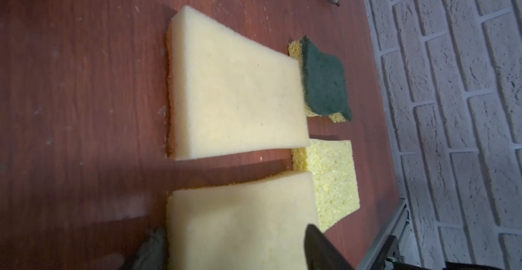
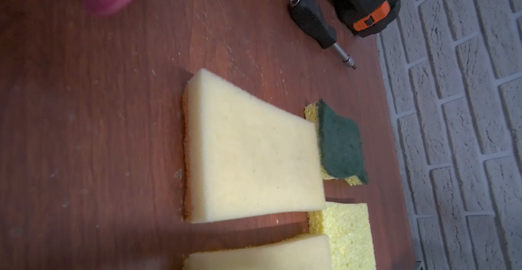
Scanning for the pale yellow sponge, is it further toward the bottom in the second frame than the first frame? yes
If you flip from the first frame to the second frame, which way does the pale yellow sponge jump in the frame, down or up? down
